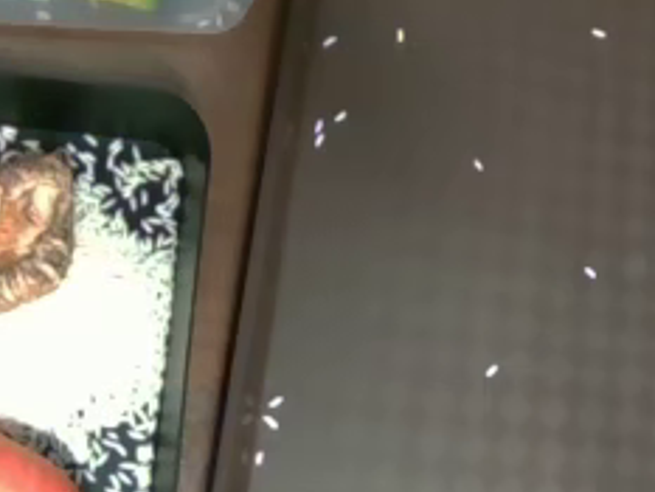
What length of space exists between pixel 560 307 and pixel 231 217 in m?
0.150

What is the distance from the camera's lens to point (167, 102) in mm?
387

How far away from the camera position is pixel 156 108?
38.7cm

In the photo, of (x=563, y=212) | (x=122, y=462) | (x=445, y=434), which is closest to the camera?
(x=122, y=462)

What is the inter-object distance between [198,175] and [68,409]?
10.5 cm

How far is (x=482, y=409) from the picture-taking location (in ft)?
1.284

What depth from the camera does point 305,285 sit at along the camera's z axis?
1.272ft

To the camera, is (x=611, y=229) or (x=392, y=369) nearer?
(x=392, y=369)

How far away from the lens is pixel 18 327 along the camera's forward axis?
0.362 metres

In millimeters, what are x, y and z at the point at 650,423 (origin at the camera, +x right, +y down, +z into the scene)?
(143, 78, 403)

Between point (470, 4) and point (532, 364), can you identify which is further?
point (470, 4)

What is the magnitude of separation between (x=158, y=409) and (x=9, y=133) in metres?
0.127

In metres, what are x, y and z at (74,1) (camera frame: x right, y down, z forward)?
(-0.100, -0.097, 0.359)

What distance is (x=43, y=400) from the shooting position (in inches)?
14.17

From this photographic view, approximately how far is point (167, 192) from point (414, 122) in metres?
0.114

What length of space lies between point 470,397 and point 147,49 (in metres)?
0.204

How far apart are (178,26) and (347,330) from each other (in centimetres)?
14.8

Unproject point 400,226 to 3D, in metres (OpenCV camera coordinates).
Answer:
(0.032, -0.009, 0.399)

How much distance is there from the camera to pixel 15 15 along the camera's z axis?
378 millimetres

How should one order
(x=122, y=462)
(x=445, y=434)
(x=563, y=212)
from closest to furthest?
(x=122, y=462) → (x=445, y=434) → (x=563, y=212)

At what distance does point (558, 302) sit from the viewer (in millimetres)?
405

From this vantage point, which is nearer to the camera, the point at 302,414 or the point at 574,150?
the point at 302,414

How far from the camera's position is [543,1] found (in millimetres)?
432
